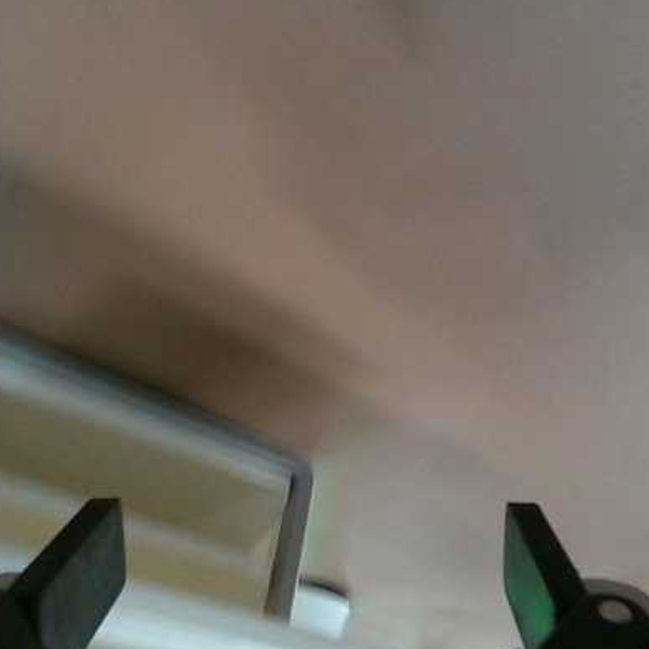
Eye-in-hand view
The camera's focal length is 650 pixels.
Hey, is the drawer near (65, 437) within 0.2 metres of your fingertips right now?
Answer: no
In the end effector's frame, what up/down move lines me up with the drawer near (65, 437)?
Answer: 0.059 metres down
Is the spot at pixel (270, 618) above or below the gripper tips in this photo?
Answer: below
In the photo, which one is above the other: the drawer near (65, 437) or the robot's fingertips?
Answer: the drawer near (65, 437)
